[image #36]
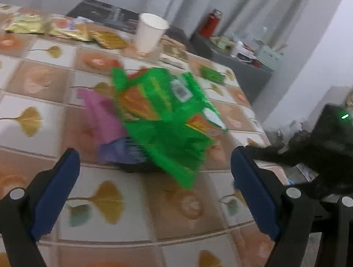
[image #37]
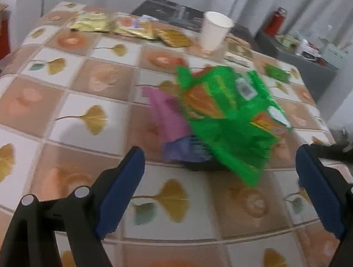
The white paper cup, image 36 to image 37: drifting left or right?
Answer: Right
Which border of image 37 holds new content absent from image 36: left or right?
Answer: Left
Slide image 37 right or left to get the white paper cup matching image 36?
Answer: Left
